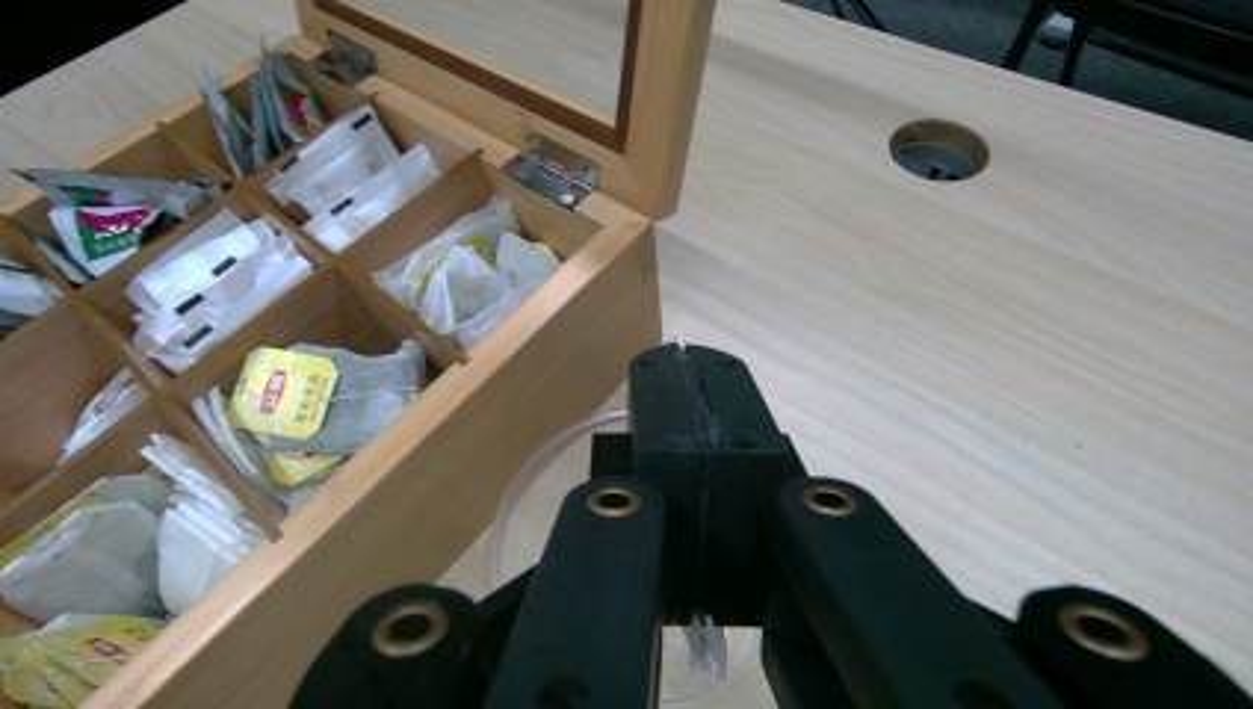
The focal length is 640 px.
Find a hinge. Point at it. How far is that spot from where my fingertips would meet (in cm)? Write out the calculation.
Where the fingertips would meet: pixel (676, 391), depth ≈ 11.2 cm
Hinge: pixel (551, 169), depth ≈ 24.3 cm
Ahead = object depth − fingertip depth = 24.3 − 11.2 = 13.1 cm
Right of the fingertips ≈ -3.7 cm
Down from the fingertips ≈ -7.6 cm
Total distance = √(ahead² + right² + down²) = √(13.1² + (-3.7)² + (-7.6)²) = 15.6 cm
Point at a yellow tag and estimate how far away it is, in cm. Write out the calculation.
Location: (279, 400)
Opposite edges: (238, 382), (327, 404)
Span in the image = √((327 − 238)² + (404 − 382)²) = 92 px
Physical span ≈ 3.2 cm
Depth = focal length × physical span ÷ span in the image = 640 × 3.2 ÷ 92 = 22.3 cm
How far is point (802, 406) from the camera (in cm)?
26.1
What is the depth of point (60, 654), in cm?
17.3
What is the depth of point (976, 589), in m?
0.21
